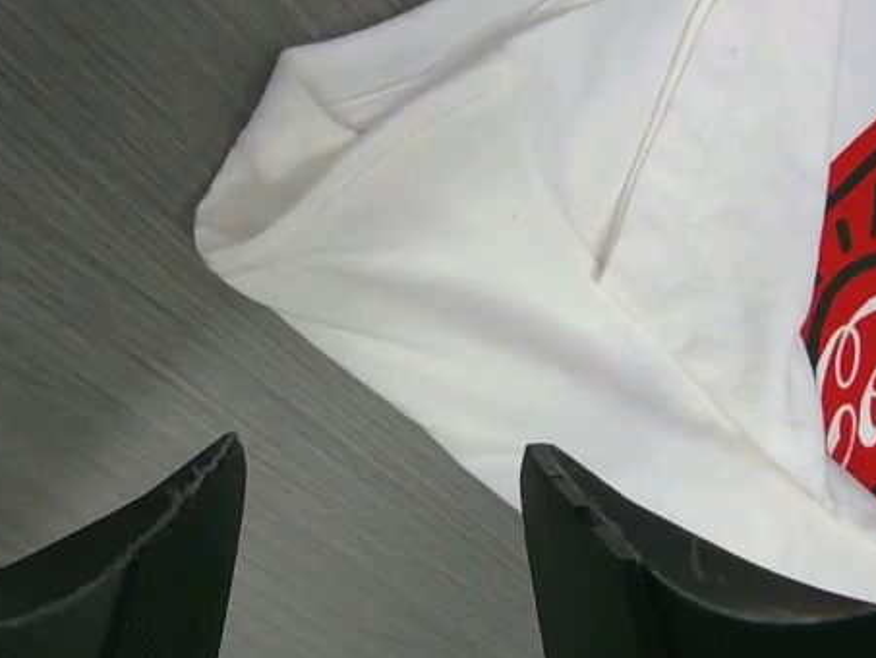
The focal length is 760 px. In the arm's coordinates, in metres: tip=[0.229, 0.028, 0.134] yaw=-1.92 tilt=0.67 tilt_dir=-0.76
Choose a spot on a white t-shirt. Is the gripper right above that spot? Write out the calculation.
White t-shirt: at (530, 198)
Going straight down, the gripper lands at: (286, 323)
Error right in the image ≈ 0.087 m
Error up in the image ≈ 0.040 m
Image right, in the arm's axes = (cos(yaw), sin(yaw)) = (cos(-1.92), sin(-1.92)) = (-0.342, -0.940)
Image up, in the arm's axes = (-sin(yaw), cos(yaw)) = (0.940, -0.342)
Move = error right × image right + error up × image up = 0.087 × (-0.342, -0.940) + 0.040 × (0.940, -0.342) = (0.008, -0.095) m
Target = tip + move = (0.229, 0.028) + (0.008, -0.095) = (0.237, -0.067) m
Distance to move = √(0.008² + (-0.095)²) = 0.095 m
Lined up (within 0.02 m)? 0.095 ≥ 0.02, so no
